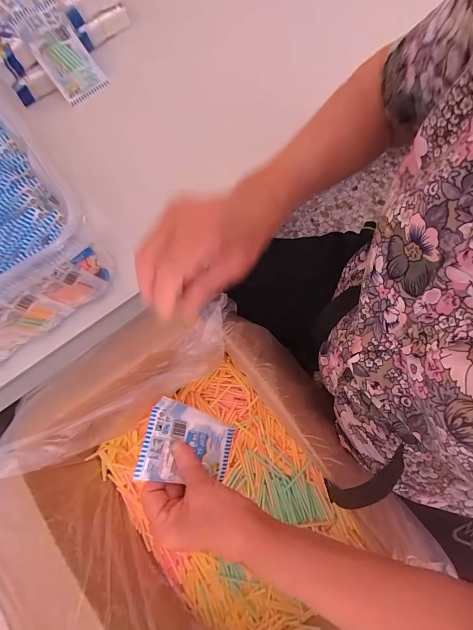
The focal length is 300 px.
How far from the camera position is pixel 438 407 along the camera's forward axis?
0.192 meters

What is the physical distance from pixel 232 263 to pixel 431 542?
1.190 ft

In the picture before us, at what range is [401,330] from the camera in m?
0.230

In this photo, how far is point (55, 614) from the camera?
0.967 feet

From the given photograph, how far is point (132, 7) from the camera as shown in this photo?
1.772 ft

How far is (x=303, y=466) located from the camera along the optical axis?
16.14 inches

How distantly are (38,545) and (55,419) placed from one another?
0.122 m

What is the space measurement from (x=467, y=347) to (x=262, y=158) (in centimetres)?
84.7

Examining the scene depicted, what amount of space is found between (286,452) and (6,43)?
2.187 feet

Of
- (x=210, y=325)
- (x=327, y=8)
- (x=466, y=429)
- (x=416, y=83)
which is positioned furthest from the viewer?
(x=327, y=8)

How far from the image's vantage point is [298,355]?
46.8 cm

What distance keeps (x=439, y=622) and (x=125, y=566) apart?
0.349 metres

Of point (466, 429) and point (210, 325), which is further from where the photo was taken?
point (210, 325)

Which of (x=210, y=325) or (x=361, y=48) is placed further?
(x=361, y=48)

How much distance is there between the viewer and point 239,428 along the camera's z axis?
44.6 cm

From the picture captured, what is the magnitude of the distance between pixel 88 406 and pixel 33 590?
0.182 meters

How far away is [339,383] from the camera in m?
0.308

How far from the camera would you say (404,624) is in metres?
0.175

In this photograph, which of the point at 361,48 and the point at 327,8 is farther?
the point at 361,48

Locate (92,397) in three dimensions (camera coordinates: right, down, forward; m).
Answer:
(-0.154, 0.095, 0.350)

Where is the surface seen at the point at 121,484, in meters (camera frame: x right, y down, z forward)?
(-0.163, 0.253, 0.449)

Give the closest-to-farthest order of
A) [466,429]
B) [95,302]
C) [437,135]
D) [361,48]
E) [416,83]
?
[466,429]
[437,135]
[416,83]
[95,302]
[361,48]

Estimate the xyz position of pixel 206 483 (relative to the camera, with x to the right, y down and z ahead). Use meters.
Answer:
(-0.026, 0.161, 0.278)
